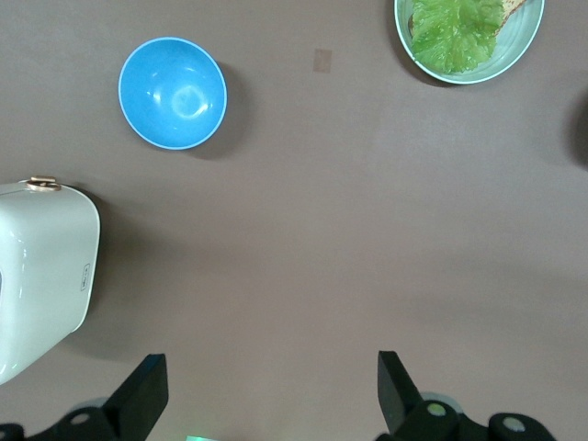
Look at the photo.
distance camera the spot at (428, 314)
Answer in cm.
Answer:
It's about 57.4 cm away.
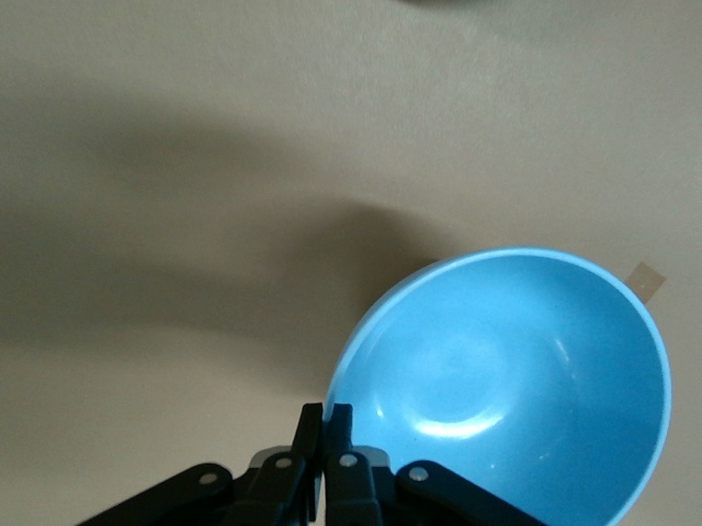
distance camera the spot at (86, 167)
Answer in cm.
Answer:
It's about 22.1 cm away.
